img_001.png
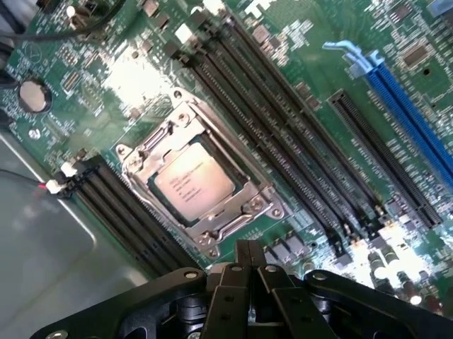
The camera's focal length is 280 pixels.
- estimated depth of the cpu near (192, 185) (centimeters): 17.8
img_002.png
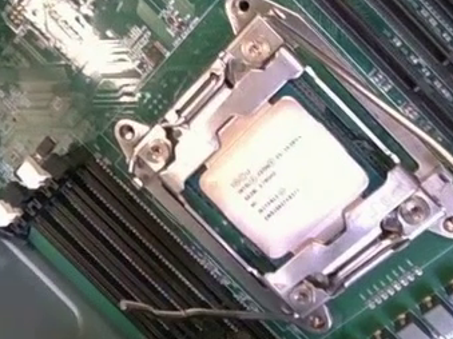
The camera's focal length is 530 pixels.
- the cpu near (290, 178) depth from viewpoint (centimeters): 17.0
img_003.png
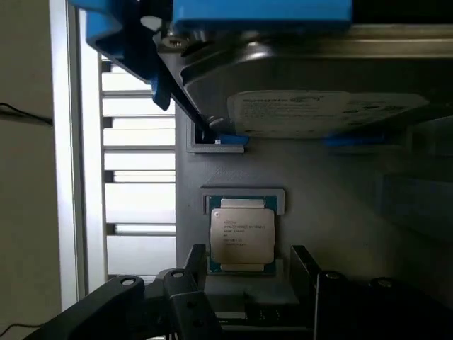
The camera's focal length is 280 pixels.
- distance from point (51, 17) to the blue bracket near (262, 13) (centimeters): 21.7
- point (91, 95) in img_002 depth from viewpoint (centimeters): 18.4
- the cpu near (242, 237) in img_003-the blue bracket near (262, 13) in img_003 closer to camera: blue bracket
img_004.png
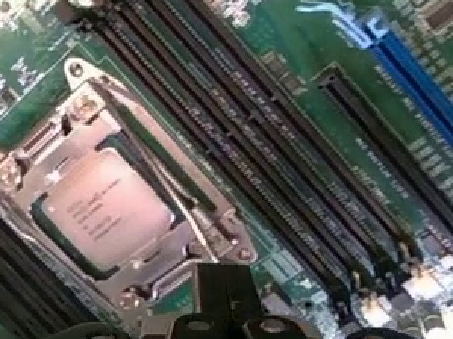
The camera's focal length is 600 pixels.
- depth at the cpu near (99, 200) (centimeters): 22.8
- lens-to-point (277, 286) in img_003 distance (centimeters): 19.5
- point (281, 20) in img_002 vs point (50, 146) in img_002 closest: point (281, 20) in img_002
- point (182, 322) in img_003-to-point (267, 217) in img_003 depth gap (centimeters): 10.2
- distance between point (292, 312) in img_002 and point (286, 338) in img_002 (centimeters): 1.3
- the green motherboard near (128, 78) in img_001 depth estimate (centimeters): 17.4
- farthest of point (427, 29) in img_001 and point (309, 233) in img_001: point (309, 233) in img_001
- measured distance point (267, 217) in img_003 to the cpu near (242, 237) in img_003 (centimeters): 2.0
